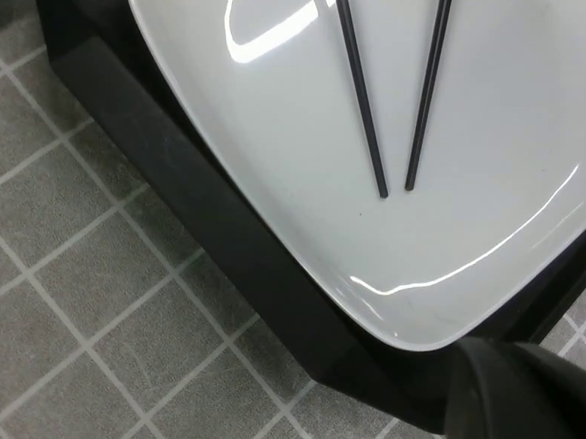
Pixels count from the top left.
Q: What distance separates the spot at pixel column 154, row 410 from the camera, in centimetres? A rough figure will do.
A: 28 centimetres
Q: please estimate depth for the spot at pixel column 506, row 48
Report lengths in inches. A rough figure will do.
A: 15 inches
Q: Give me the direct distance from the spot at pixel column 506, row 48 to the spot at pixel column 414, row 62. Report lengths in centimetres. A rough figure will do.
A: 6 centimetres
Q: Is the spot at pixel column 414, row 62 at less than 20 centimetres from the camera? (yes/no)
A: No
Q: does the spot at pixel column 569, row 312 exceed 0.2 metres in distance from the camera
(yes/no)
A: Yes
